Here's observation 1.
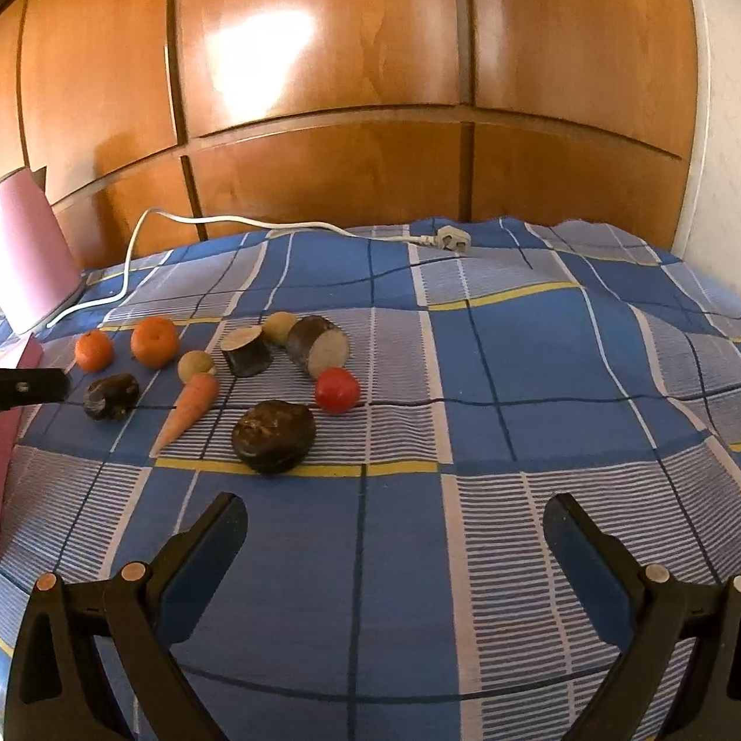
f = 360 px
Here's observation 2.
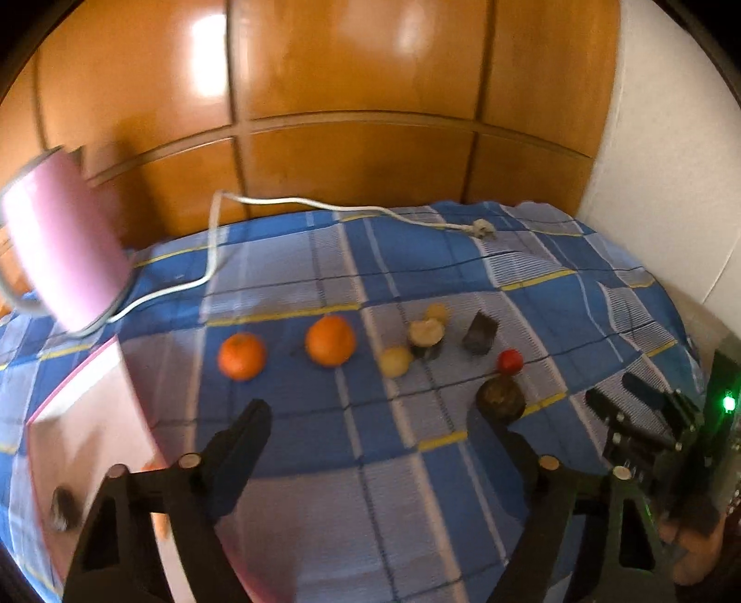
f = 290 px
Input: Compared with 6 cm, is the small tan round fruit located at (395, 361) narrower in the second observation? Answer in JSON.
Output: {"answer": true}
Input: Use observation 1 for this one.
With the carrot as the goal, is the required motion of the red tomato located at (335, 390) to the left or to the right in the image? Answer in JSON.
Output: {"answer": "left"}
